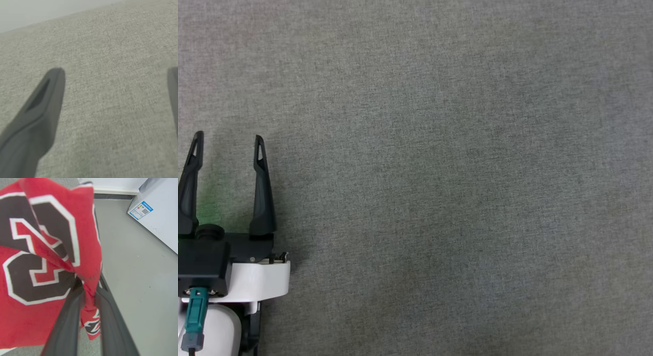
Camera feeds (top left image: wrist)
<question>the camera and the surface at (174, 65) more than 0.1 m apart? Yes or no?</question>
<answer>Yes.</answer>
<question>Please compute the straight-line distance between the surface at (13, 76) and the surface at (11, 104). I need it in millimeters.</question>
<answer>36 mm.</answer>
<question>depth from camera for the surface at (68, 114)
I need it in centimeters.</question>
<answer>15.8 cm.</answer>
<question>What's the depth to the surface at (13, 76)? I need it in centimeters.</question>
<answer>21.1 cm.</answer>
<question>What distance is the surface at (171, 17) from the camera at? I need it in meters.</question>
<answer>0.219 m.</answer>
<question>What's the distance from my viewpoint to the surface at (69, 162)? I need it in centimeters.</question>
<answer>13.3 cm.</answer>
